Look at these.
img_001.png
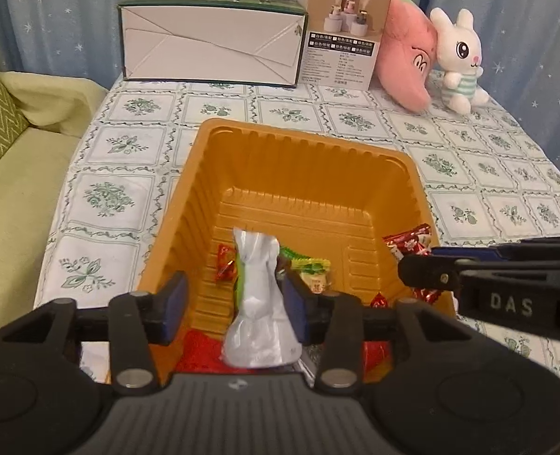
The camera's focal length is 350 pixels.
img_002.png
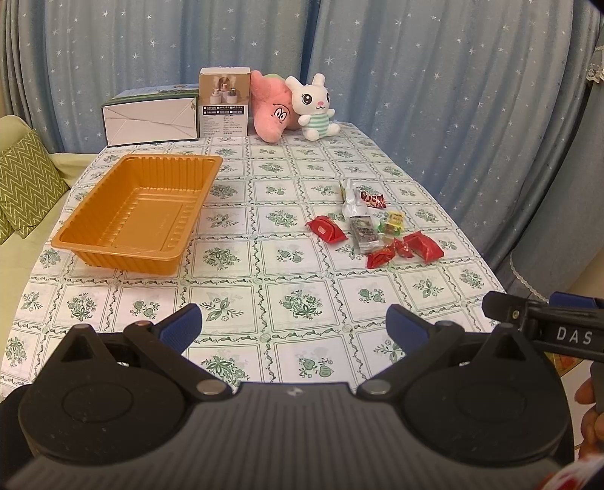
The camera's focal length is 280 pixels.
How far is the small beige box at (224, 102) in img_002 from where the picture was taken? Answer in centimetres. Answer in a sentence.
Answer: Measured from the camera, the small beige box at (224, 102) in img_002 is 65.8 cm away.
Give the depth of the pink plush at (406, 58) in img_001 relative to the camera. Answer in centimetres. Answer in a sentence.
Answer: Looking through the camera, the pink plush at (406, 58) in img_001 is about 51.1 cm away.
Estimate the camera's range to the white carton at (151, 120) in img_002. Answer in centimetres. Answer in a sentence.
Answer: In camera coordinates, the white carton at (151, 120) in img_002 has a depth of 62.1 cm.
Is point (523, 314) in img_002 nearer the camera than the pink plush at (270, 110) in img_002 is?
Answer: yep
